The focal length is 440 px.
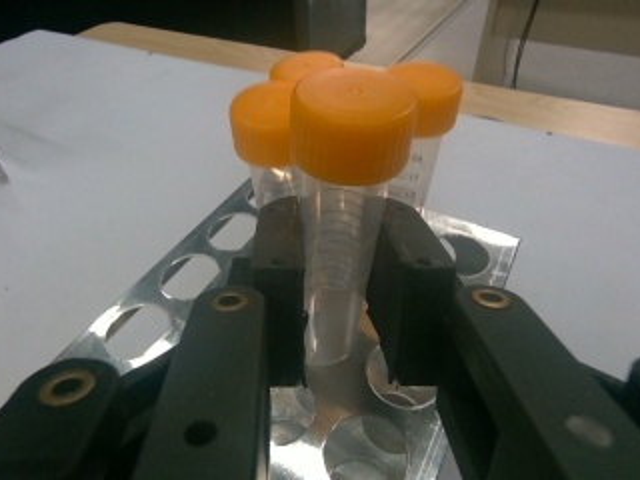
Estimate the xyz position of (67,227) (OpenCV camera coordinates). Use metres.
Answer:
(-0.160, -0.008, 0.267)

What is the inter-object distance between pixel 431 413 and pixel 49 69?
51.7 centimetres

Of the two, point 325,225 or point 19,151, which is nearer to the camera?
point 325,225

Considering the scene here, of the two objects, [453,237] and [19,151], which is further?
[19,151]

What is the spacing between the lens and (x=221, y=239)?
148 mm

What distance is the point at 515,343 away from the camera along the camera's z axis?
64 millimetres

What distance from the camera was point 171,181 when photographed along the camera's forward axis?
0.297 m

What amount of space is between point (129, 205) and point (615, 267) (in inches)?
11.20

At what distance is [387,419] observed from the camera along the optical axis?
0.334ft

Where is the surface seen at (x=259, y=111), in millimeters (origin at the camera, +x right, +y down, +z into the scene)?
(-14, -29, 98)

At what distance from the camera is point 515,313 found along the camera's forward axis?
0.071 meters

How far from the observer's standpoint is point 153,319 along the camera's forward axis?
0.125 metres

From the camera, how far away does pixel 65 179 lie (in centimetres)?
30.4

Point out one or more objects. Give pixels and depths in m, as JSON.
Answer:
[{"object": "orange screw cap", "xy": [353, 131], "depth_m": 0.063}]

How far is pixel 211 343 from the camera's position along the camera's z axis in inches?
2.48

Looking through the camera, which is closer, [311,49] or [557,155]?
[557,155]

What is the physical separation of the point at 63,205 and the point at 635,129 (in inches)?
17.20

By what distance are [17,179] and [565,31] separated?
1.421 m
